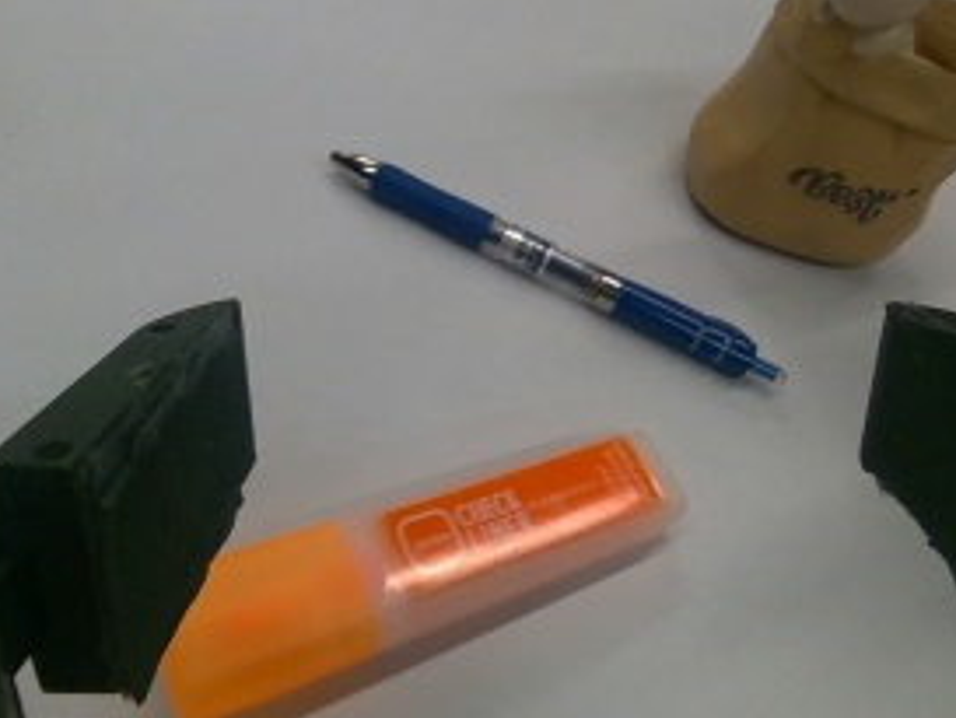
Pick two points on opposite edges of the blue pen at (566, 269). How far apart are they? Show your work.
Physical size ≈ 14.8 cm
Edges: (335, 154), (780, 377)
Size in pixels = √((780 - 335)² + (377 - 154)²) = 498 px
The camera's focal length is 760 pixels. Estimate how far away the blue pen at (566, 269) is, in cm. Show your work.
Distance from the camera = focal length · physical size / size in pixels = 760 · 14.8 / 498 = 22.6 cm
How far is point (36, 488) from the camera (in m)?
0.061
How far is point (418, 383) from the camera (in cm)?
19.6
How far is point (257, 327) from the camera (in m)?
0.195
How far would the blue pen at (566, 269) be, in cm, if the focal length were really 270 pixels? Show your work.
Distance from the camera = focal length · physical size / size in pixels = 270 · 14.8 / 498 = 8.0 cm
